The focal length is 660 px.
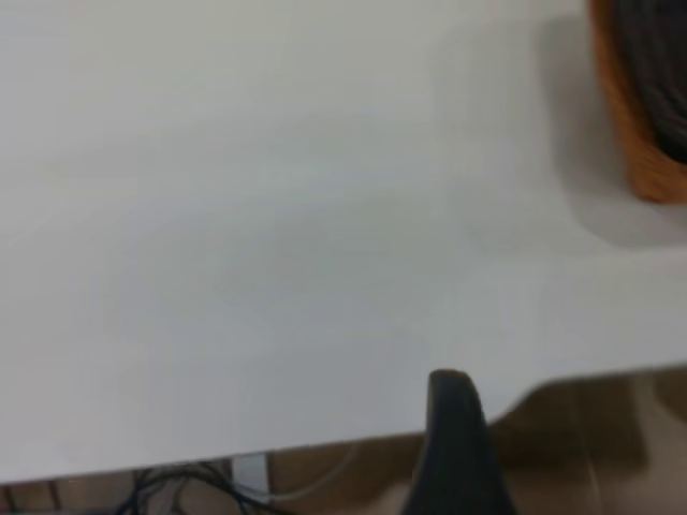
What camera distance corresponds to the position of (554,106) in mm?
544

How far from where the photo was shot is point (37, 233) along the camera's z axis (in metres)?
0.512

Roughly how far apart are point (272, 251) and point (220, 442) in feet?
0.475

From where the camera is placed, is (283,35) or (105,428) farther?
(283,35)

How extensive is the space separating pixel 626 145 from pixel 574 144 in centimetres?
8.0

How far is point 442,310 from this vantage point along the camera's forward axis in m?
0.487

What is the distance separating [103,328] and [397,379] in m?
0.218

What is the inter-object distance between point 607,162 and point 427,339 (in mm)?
206

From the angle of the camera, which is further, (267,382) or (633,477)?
(633,477)

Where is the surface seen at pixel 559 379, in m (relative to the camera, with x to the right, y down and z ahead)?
(0.148, 0.081, 0.468)

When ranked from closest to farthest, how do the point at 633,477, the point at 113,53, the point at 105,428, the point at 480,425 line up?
the point at 480,425 < the point at 105,428 < the point at 113,53 < the point at 633,477

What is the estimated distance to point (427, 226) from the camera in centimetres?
51.0

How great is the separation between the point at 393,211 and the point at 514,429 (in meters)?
0.854

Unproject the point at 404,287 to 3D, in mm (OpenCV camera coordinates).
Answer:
(40, 16, 493)

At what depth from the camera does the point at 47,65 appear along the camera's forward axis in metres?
0.564

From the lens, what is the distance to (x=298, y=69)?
0.561 metres

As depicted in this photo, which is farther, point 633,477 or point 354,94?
point 633,477

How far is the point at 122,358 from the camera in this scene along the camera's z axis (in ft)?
1.566

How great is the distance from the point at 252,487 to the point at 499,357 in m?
0.893

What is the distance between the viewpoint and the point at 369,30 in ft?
1.880

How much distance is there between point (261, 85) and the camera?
0.556 m

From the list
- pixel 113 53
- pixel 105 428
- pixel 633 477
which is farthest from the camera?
pixel 633 477

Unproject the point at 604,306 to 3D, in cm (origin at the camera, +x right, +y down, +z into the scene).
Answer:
(18.6, 3.0, 48.6)
